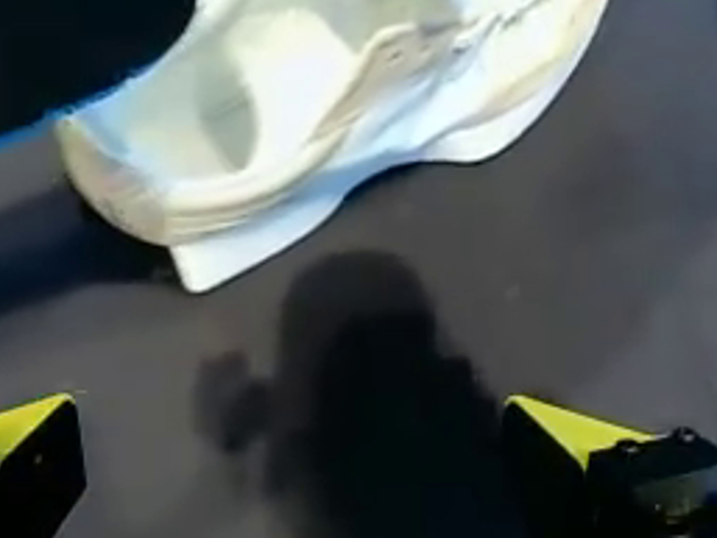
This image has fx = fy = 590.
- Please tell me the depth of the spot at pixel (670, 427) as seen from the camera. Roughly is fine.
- 265 millimeters
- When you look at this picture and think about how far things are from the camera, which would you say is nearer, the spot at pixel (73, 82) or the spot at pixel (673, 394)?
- the spot at pixel (73, 82)
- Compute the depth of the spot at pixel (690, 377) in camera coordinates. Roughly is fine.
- 268 millimeters
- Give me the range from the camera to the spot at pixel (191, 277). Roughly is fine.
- 266 millimeters
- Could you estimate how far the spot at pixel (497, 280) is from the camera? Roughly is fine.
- 280 millimeters
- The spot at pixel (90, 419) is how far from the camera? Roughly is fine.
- 271 millimeters
